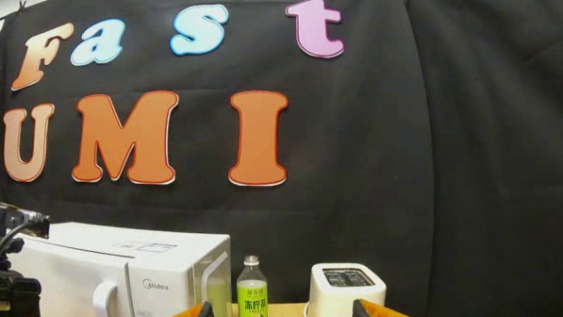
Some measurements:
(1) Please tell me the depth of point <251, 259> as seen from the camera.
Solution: Maybe 54.7 cm.
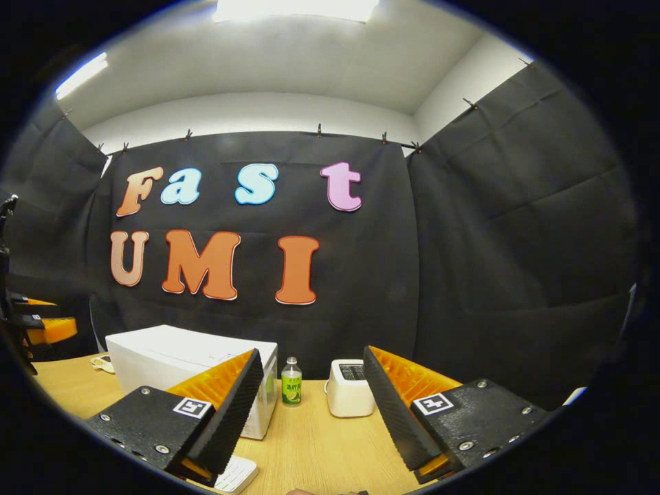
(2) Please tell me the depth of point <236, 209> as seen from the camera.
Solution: Maybe 83.5 cm.
